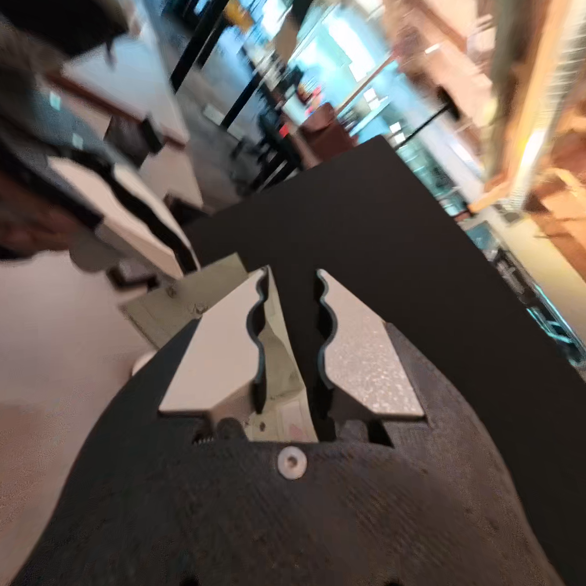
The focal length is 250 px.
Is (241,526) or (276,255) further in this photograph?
(276,255)

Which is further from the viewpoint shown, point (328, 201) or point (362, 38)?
point (362, 38)

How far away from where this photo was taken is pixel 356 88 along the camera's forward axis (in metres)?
4.903

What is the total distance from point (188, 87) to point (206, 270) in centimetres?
343.3

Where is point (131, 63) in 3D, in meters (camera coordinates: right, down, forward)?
(-0.441, -0.629, 0.672)

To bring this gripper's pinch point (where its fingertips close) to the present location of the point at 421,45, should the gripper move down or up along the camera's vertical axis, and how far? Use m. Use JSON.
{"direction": "up", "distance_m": 4.304}

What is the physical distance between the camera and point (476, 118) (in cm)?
394.1

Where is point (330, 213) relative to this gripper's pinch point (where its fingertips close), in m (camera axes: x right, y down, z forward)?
(0.040, -0.070, 0.111)

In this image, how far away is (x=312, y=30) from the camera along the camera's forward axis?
453.5 cm

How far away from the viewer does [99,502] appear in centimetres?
4.7

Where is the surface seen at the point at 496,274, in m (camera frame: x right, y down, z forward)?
(0.167, -0.015, 0.202)

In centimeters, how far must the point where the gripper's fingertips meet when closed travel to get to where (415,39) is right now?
647.6

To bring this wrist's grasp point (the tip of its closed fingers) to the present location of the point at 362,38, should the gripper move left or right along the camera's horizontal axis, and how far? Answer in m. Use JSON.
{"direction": "right", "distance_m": 1.410}

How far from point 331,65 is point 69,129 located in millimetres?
6016

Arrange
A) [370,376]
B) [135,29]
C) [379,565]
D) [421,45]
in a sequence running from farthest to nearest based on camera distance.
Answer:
[421,45] > [135,29] > [370,376] > [379,565]

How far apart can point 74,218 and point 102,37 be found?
109mm

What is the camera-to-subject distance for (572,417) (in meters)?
0.163

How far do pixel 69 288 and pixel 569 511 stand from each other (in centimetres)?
52.1

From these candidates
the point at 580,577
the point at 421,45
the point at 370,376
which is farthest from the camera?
the point at 421,45

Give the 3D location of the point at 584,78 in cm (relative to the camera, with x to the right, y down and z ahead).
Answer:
(281.3, -206.3, 236.9)

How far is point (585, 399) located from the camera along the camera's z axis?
163 millimetres

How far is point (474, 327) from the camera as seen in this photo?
0.637 ft

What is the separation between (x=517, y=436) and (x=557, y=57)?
12.183 feet

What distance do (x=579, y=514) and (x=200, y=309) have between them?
0.277 metres

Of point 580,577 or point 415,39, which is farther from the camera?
point 415,39

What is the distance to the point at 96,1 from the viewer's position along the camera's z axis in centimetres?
12.6

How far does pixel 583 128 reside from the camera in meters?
3.142
